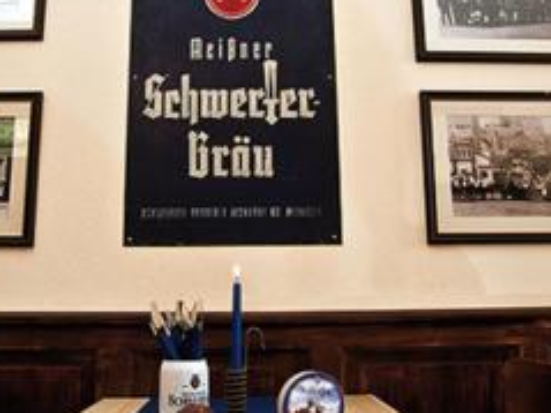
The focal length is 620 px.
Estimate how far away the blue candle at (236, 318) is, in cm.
118.5
